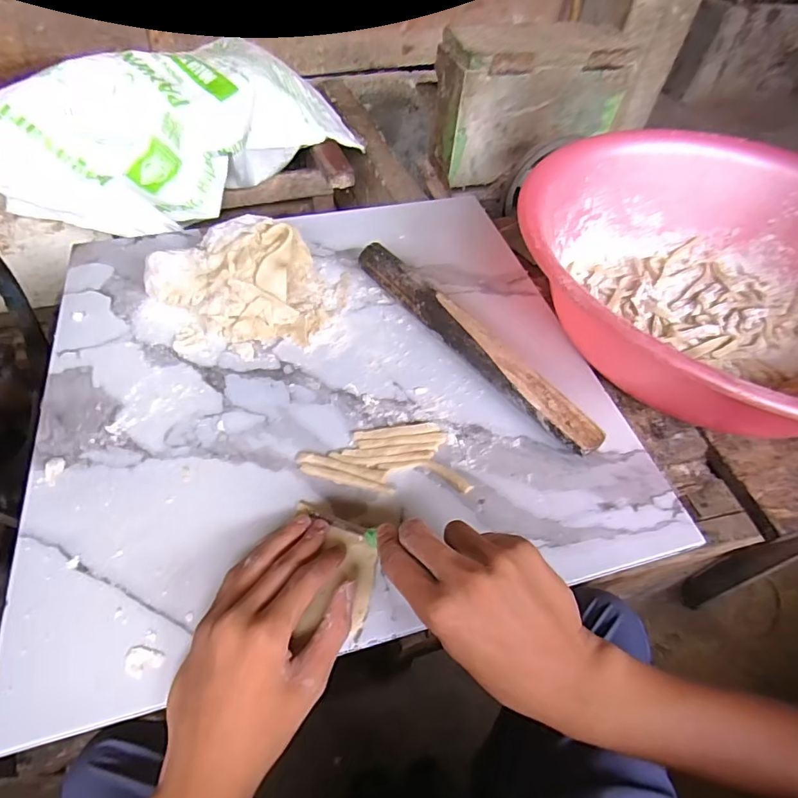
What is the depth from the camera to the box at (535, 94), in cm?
95.9
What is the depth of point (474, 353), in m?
0.451
